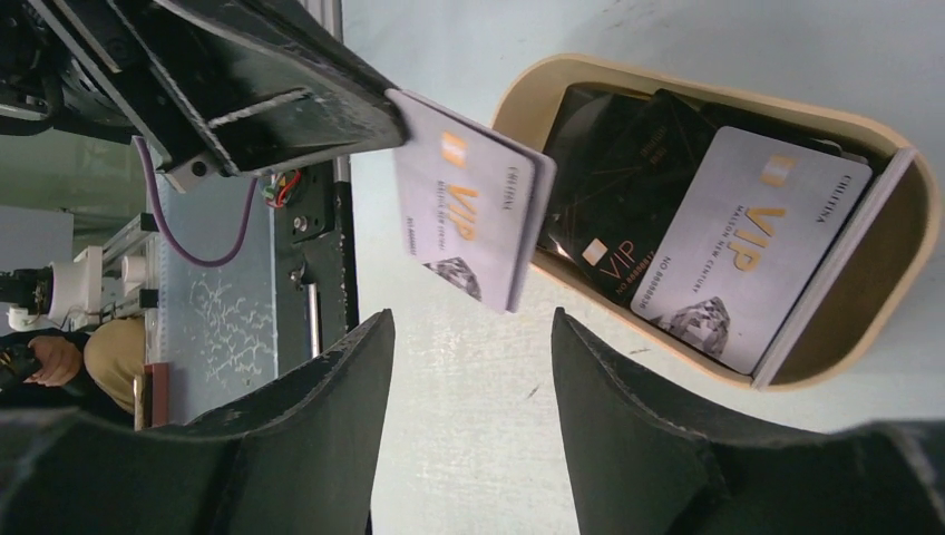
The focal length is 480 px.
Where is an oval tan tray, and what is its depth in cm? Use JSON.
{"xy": [894, 251], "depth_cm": 15.4}
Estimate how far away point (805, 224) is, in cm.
17.3
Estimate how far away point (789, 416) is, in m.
0.20
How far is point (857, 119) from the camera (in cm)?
15.4
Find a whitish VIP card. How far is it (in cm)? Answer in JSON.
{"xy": [772, 194], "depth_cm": 18.1}
